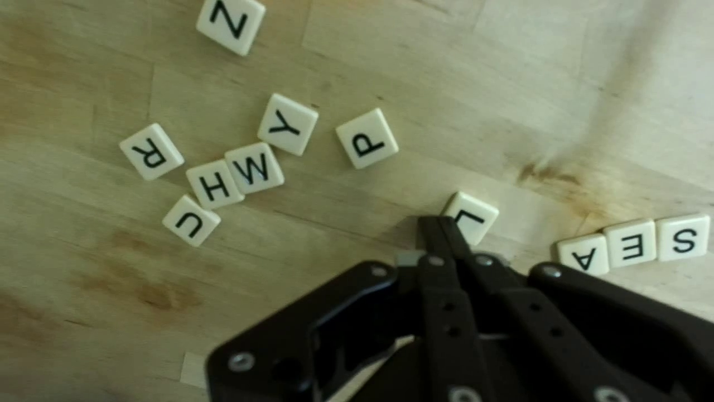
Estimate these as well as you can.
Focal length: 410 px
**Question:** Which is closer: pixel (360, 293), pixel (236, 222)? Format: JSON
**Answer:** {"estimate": "pixel (360, 293)"}

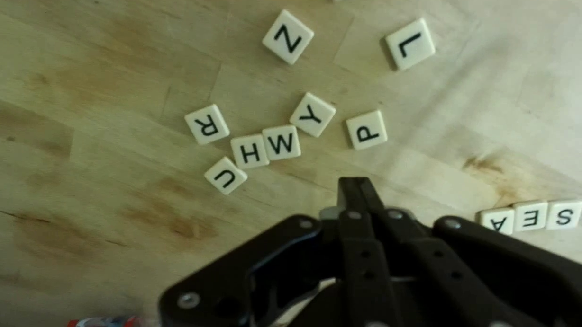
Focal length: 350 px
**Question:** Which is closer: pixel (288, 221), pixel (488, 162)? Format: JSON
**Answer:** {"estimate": "pixel (288, 221)"}

